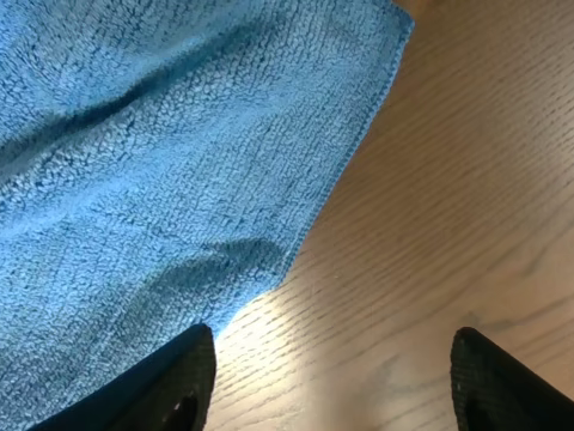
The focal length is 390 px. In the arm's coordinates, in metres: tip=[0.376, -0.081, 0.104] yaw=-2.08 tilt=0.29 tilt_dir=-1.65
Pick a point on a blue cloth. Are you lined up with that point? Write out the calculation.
Blue cloth: at (162, 117)
Going straight down, the gripper lands at: (274, 219)
Gap right in the picture ≈ -0.047 m
Gap up in the picture ≈ 0.051 m
Picture right, in the arm's axes = (cos(yaw), sin(yaw)) = (cos(-2.08), sin(-2.08)) = (-0.487, -0.873)
Picture up, in the arm's axes = (-sin(yaw), cos(yaw)) = (0.873, -0.487)
Move = gap right × picture right + gap up × picture up = -0.047 × (-0.487, -0.873) + 0.051 × (0.873, -0.487) = (0.067, 0.016) m
New position = tip + move = (0.376, -0.081) + (0.067, 0.016) = (0.443, -0.065) m
Length of the move = √(0.067² + 0.016²) = 0.069 m
Lined up (within 0.02 m)? 0.069 ≥ 0.02, so no
